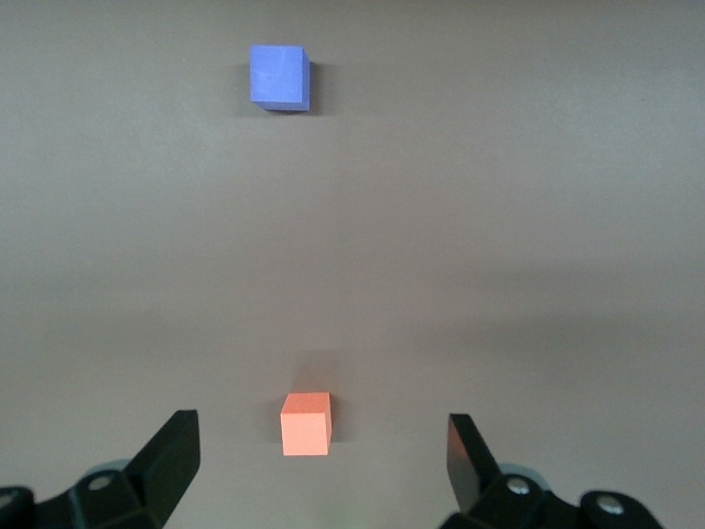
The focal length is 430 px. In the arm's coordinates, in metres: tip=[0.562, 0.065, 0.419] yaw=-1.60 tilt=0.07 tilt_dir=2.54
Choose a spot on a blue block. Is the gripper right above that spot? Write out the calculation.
Blue block: at (280, 68)
Spot straight below the gripper: (355, 255)
Error right in the picture ≈ -0.082 m
Error up in the picture ≈ 0.224 m
Picture right, in the arm's axes = (cos(yaw), sin(yaw)) = (cos(-1.60), sin(-1.60)) = (-0.029, -1.000)
Picture up, in the arm's axes = (-sin(yaw), cos(yaw)) = (1.000, -0.029)
Move = error right * picture right + error up * picture up = -0.082 * (-0.029, -1.000) + 0.224 * (1.000, -0.029) = (0.226, 0.076) m
New position = tip + move = (0.562, 0.065) + (0.226, 0.076) = (0.788, 0.141) m
Length of the move = sqrt(0.226^2 + 0.076^2) = 0.238 m
Lined up (within 0.02 m)? 0.238 >= 0.02, so no
